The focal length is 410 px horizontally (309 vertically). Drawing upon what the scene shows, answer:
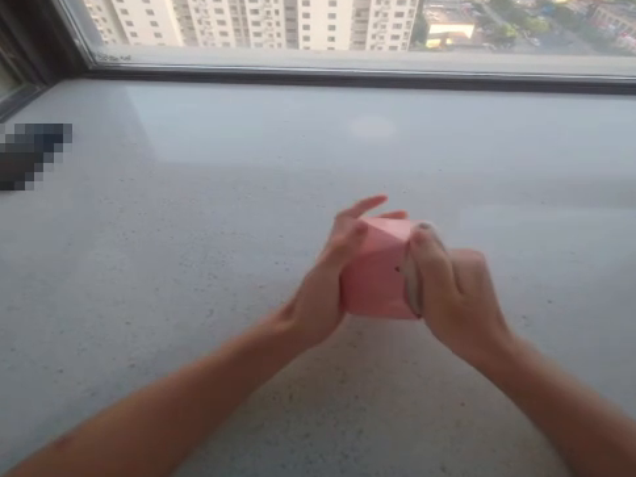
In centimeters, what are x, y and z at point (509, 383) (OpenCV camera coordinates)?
(13.7, 12.9, 33.7)

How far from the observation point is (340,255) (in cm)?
32.5

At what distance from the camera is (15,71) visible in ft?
2.165

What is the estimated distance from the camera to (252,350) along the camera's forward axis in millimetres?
339

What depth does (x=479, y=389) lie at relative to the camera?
402 millimetres

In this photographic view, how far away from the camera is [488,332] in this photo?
32.4 centimetres

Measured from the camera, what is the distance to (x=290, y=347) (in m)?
0.356

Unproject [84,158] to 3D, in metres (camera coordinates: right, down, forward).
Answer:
(-0.346, -0.154, 0.583)

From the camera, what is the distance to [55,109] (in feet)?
2.140

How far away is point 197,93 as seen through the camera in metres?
0.692

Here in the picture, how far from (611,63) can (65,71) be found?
1.098 meters

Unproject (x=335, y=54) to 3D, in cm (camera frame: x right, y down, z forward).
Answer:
(3.6, -47.1, 70.8)

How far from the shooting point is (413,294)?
33.8cm
